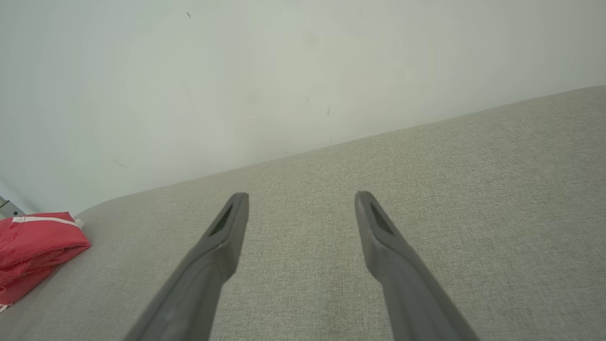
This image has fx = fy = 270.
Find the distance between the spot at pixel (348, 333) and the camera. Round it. roughly 0.18 m
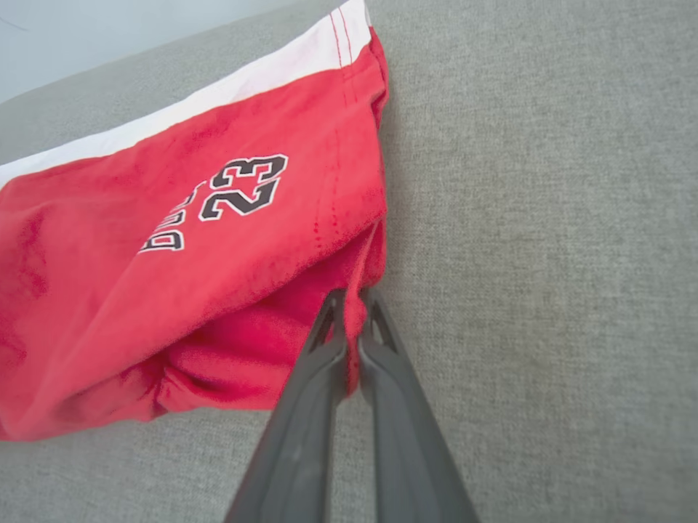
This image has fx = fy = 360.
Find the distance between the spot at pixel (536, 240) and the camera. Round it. roughly 0.11 m
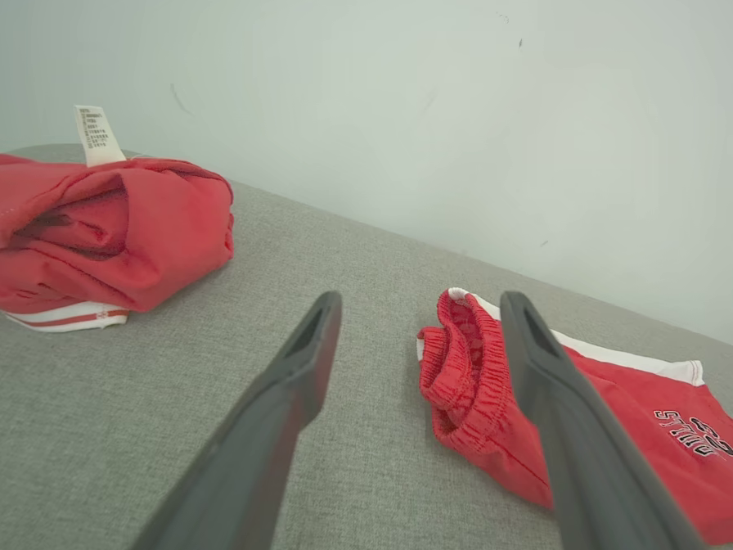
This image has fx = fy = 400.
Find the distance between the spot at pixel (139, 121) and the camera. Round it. roughly 0.56 m
